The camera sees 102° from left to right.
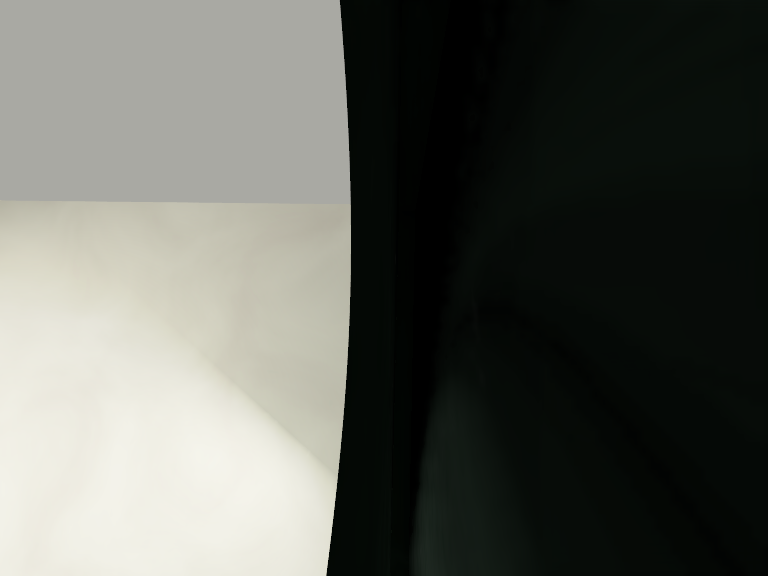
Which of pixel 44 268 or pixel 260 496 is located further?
pixel 44 268

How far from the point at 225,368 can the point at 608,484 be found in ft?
3.233

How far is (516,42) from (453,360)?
8.12 inches

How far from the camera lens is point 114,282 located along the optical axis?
36.65 inches

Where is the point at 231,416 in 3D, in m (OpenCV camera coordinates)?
(-0.431, 0.364, 0.881)

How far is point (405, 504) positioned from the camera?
34.93 inches

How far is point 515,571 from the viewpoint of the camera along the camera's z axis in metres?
0.118

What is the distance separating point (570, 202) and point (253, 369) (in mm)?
945

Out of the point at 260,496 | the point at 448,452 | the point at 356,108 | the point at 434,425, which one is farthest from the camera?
the point at 260,496

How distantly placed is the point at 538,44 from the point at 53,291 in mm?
1339

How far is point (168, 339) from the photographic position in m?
0.908

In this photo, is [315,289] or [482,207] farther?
[315,289]

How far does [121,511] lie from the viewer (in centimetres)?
87.1

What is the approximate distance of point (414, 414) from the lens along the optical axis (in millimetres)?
763

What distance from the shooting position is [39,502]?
0.883m

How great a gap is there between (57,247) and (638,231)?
4.512ft

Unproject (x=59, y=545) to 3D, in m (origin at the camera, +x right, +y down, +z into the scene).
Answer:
(-0.907, 0.720, 0.870)

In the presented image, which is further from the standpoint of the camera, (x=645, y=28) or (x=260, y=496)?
(x=260, y=496)

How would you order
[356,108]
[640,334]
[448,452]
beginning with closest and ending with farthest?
1. [356,108]
2. [640,334]
3. [448,452]

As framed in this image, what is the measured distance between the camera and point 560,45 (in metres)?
0.093

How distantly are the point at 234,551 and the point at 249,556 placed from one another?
0.044m

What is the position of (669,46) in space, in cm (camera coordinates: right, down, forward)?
(5.1, -4.3, 5.5)

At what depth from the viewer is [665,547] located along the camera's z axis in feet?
0.176
